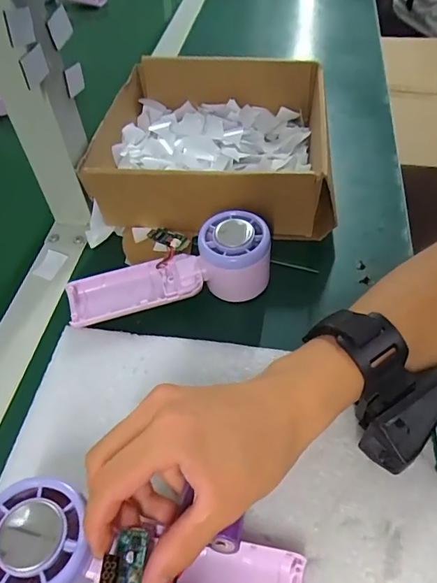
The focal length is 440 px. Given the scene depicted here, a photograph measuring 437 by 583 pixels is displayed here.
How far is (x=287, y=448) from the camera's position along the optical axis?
23.7cm

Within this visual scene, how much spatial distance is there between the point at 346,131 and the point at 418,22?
834 mm

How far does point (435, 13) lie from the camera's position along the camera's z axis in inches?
40.55

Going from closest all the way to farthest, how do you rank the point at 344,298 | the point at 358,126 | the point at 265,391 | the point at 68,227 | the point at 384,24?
the point at 265,391 → the point at 344,298 → the point at 68,227 → the point at 358,126 → the point at 384,24

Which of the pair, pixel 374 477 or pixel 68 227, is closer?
pixel 374 477

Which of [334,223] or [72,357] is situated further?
[334,223]

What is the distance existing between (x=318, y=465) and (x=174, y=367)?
11.8 cm

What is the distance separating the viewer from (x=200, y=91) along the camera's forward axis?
515 millimetres

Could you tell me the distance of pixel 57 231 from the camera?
431mm

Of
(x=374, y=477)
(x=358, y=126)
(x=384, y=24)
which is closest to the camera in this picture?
(x=374, y=477)

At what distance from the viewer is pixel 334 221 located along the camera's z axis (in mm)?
390

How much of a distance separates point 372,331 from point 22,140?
31.6 cm

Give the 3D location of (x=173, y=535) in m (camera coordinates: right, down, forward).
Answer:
(-0.022, 0.117, 0.212)

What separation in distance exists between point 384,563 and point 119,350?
0.716ft

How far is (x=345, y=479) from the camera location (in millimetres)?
274

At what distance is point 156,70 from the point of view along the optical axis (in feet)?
1.638

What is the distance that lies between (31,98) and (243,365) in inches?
10.15

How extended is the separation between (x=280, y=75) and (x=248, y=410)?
1.298ft

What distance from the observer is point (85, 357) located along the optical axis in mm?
335

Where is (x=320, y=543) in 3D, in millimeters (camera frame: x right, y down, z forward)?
(58, 144, 253)

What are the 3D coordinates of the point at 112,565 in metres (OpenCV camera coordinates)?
(-0.050, 0.128, 0.208)

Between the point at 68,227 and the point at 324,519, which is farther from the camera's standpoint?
the point at 68,227

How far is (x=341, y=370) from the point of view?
0.848ft
